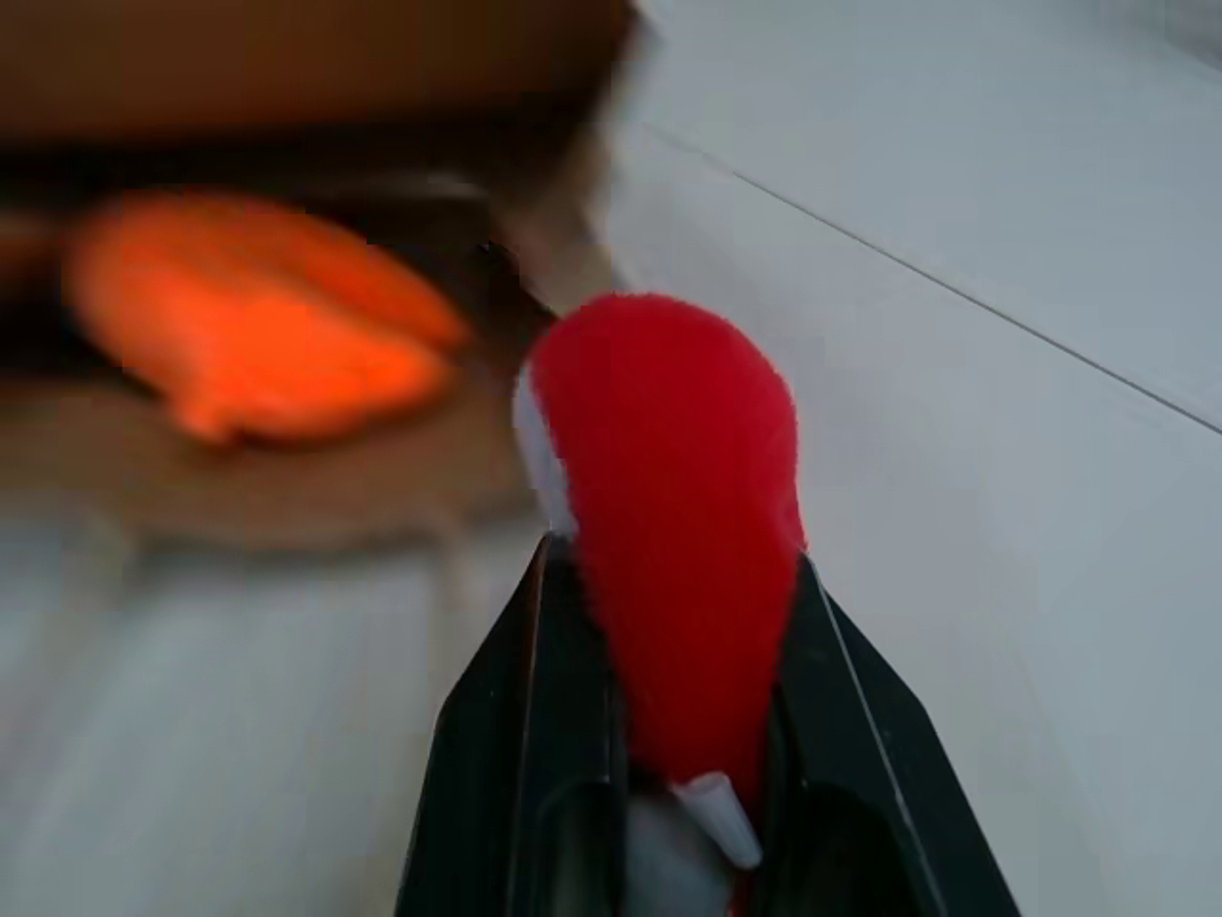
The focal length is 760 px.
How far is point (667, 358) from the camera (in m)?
0.075
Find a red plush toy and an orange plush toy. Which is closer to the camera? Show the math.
Red plush toy: at (669, 535), depth ~ 6.5 cm
Orange plush toy: at (268, 344), depth ~ 16.7 cm
Compare the depths: 6.5 < 16.7
Closer to the camera: red plush toy
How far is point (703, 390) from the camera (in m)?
0.073
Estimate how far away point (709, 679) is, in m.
0.061
